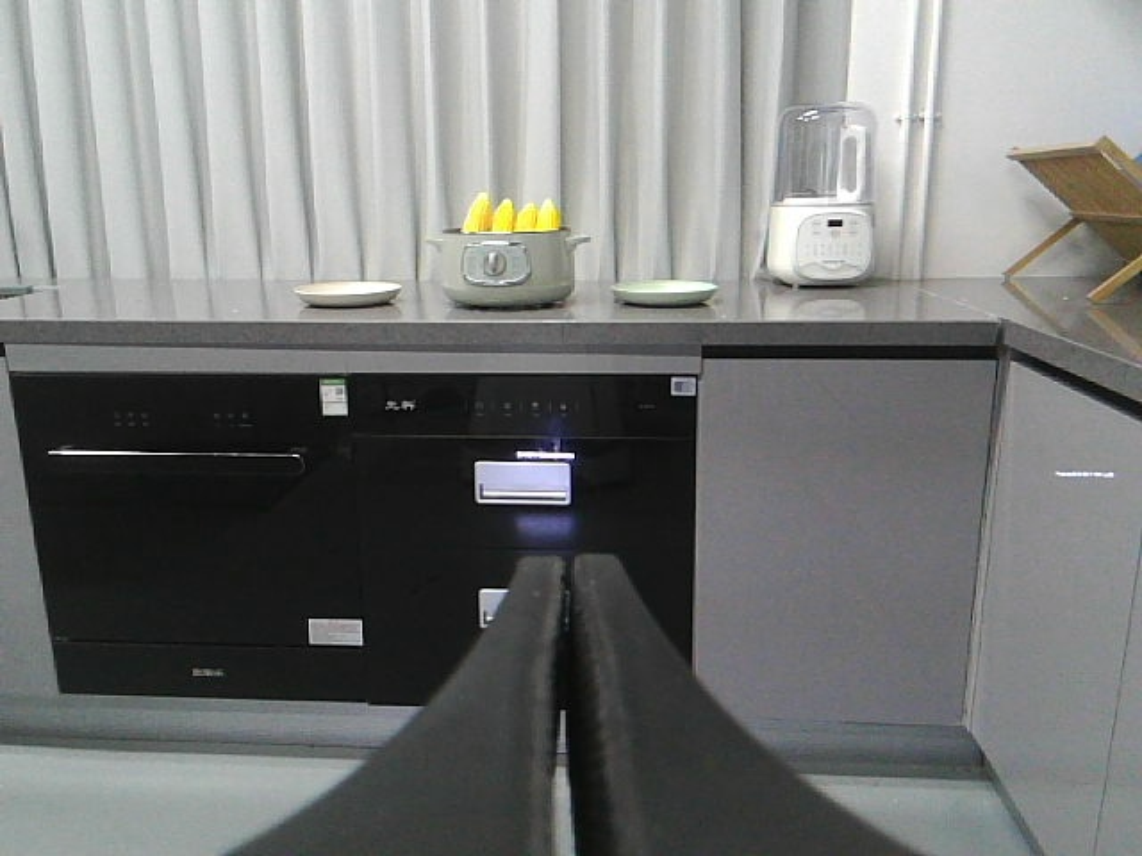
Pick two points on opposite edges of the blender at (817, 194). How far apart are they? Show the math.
True size ≈ 21.2 cm
Opposite edges: (773, 194), (871, 194)
Size in pixels = 871 - 773 = 98 px
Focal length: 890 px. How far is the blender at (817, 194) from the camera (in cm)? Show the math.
Depth = focal length × true size / size in pixels = 890 × 21.2 / 98 = 192.5 cm
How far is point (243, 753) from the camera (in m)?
1.644
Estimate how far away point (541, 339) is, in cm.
142.7
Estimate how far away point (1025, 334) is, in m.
1.303
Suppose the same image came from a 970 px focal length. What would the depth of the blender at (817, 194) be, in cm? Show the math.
Depth = focal length × true size / size in pixels = 970 × 21.2 / 98 = 209.8 cm
